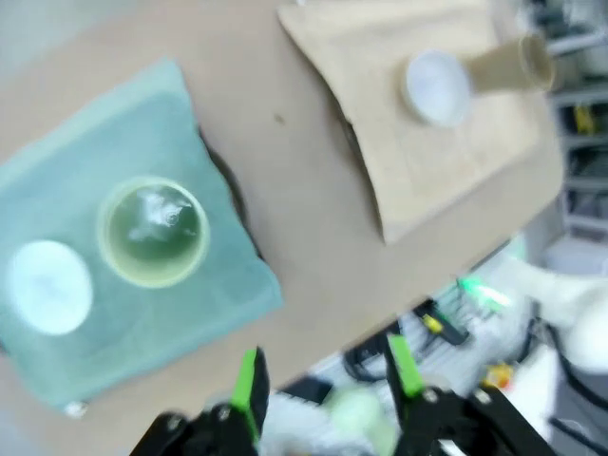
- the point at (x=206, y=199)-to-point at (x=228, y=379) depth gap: 8.0 cm
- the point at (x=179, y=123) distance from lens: 38.5 cm
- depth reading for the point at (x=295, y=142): 46.6 cm
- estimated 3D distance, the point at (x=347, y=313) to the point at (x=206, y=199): 29.7 cm
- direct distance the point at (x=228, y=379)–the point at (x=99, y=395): 20.0 cm
